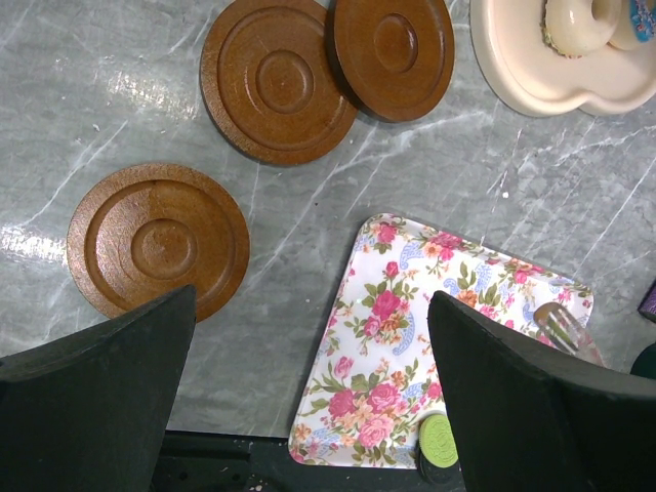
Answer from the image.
Work out which of the point at 250,113 and the point at 476,193 is closer to the camera.
A: the point at 250,113
B: the point at 476,193
Answer:
A
What's the z-distance of the point at 438,456 from the camera?
A: 4.2cm
B: 8.6cm
C: 17.6cm
D: 36.0cm
Answer:
D
Report the depth value at the point at 507,477.
A: 3.9cm
B: 8.4cm
C: 1.8cm
Answer:
B
The point at 195,477 or the point at 497,336, farther from camera?
A: the point at 195,477
B: the point at 497,336
Answer:
A
Tell me the distance between the camera and the point at 342,25.
A: 26.3cm
B: 50.1cm
Answer:
A
How far do you reckon the point at 507,477 is from the point at 438,456?
A: 21.2cm
B: 31.5cm
Answer:
B
need distance the point at 342,25 to the point at 476,193
A: 8.6cm
B: 18.3cm
Answer:
B
